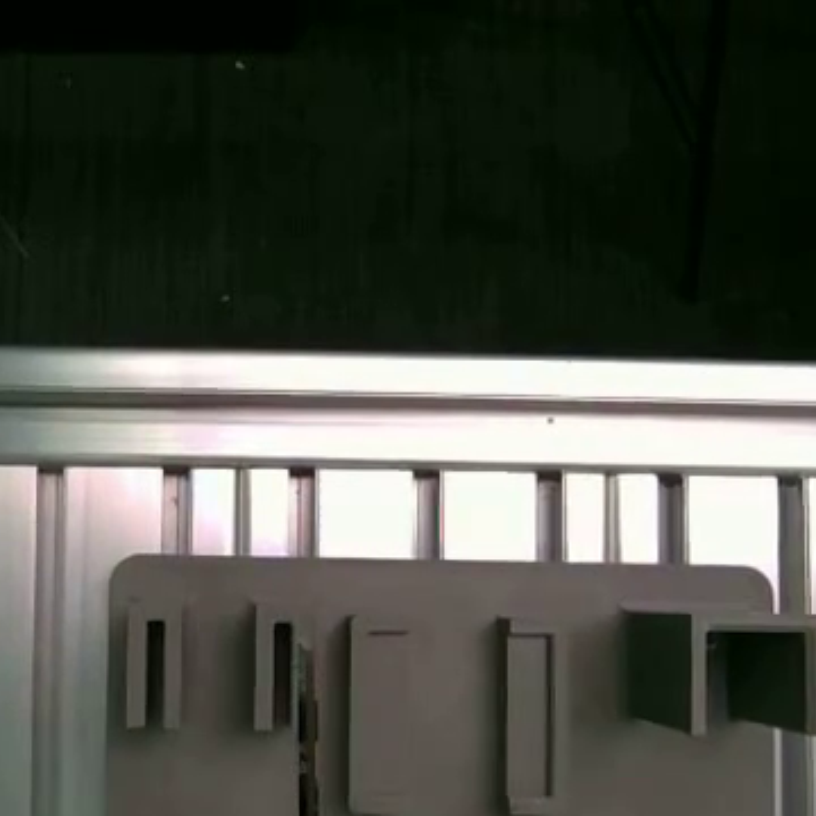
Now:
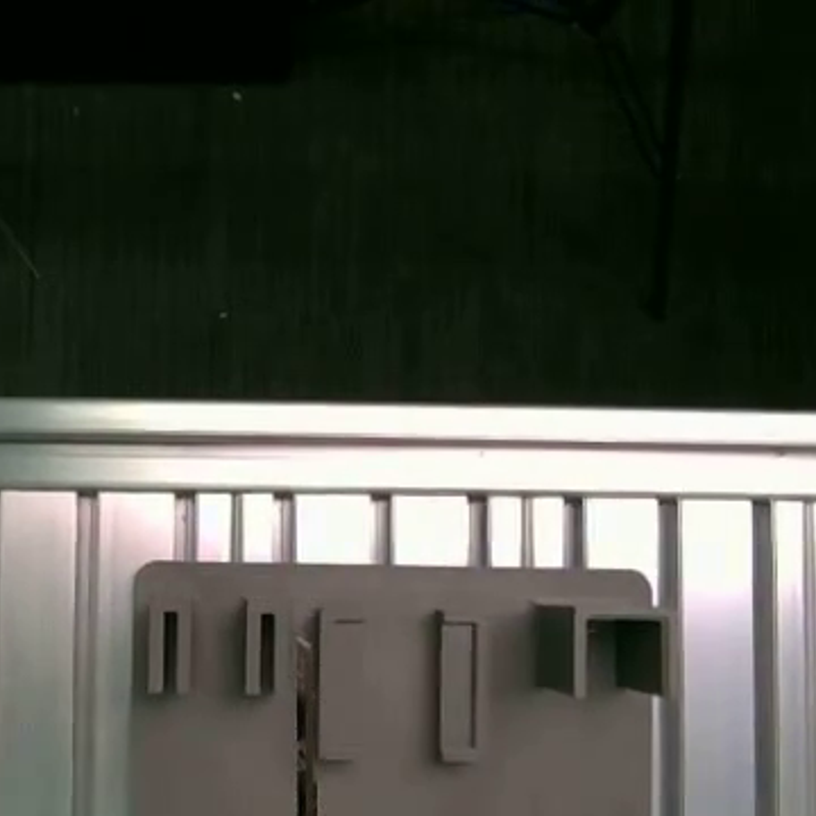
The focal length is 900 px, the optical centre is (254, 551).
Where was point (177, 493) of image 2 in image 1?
[167, 468]
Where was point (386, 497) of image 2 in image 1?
[433, 474]
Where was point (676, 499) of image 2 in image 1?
[801, 478]
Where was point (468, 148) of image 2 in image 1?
[487, 121]
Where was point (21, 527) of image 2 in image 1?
out of view
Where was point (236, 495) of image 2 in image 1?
[242, 471]
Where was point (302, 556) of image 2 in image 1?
[326, 549]
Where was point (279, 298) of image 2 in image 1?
[285, 280]
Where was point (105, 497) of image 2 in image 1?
[74, 473]
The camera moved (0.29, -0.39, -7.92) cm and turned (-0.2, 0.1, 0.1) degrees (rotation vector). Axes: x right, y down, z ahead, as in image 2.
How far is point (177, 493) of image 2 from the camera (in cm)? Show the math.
Same point in image 1: (167, 468)
Lens distortion: small
Corrected for the turn = (167, 468) rotated by (0.2, -0.1, -0.1) degrees = (165, 465)
Parallax in y = 465 - 493 = -28 px
Pixels from centre = 465 - 551 = -86 px
Depth = (focal length * move down - pixels from centre * move ahead) / parallax = (900 * (-0.39) - (-86) * (-7.92)) / (-28) = (-351 - 681.12) / (-28) = -1032.12 / (-28) = 36.9 cm
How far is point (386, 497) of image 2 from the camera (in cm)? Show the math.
Same point in image 1: (433, 474)
Lens distortion: small
Corrected for the turn = (433, 474) rotated by (0.2, -0.1, -0.1) degrees = (431, 471)
Parallax in x = 431 - 386 = 45 px
Pixels from centre = 431 - 254 = 177 px
Depth = (focal length * move right - pixels from centre * move ahead) / parallax = (900 * 0.29 - 177 * (-7.92)) / 45 = (261 - (-1401.84)) / 45 = 1662.84 / 45 = 37.0 cm
